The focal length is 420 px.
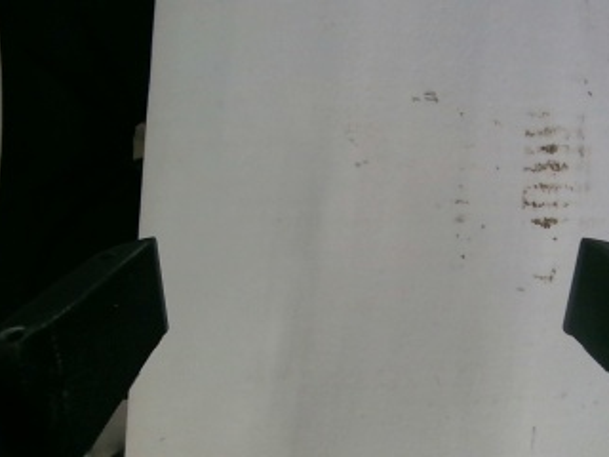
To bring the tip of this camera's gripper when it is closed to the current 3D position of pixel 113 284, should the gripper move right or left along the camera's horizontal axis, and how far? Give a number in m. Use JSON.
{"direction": "left", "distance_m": 0.049}

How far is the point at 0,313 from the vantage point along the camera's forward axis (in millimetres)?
301

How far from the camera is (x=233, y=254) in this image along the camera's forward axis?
23.6 cm

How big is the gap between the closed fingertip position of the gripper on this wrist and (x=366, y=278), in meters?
0.131

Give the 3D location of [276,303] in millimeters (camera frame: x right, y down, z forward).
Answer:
(-15, 43, 236)

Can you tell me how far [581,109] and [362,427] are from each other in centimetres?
23.4

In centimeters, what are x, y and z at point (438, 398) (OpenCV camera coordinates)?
(7.9, 10.0, 23.9)

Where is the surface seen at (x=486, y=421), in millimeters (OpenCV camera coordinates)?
(108, 115, 240)

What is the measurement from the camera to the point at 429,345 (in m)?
0.239

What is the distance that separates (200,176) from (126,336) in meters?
0.166

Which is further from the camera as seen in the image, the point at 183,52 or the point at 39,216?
the point at 39,216

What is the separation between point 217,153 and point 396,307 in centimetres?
13.6

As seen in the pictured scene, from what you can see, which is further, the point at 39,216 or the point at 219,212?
the point at 39,216

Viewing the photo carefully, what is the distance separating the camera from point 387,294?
0.784 ft

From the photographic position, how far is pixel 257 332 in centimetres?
23.6

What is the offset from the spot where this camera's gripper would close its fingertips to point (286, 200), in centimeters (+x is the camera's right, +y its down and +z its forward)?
(-2.4, -2.2, 12.6)

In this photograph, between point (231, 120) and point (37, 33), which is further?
point (37, 33)

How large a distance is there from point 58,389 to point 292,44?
0.221 meters

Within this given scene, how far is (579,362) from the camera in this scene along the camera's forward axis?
0.243m

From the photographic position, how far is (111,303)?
0.075m

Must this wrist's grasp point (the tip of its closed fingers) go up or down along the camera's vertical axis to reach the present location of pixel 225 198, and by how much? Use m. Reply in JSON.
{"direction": "up", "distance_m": 0.023}

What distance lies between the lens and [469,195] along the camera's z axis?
0.793 feet

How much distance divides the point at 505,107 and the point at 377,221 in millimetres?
105

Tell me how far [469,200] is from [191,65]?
7.05 inches

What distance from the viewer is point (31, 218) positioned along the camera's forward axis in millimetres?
309
